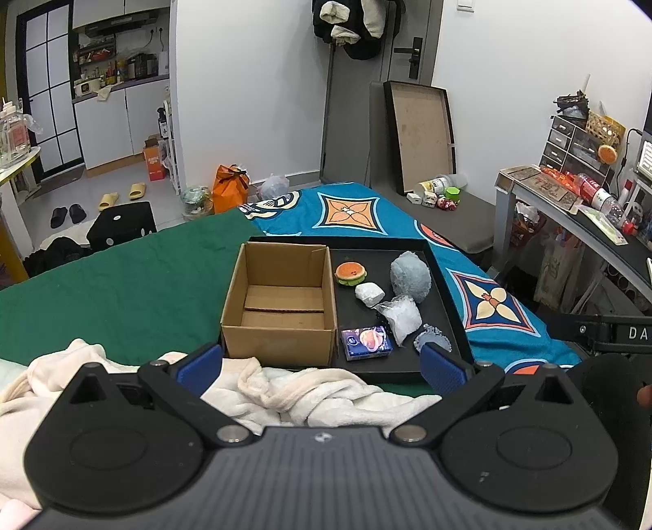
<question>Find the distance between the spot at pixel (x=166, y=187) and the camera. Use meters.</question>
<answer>about 1.87 m</answer>
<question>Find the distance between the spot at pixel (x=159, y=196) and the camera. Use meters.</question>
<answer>about 1.77 m</answer>
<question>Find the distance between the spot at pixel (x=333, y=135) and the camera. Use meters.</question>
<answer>about 1.78 m</answer>
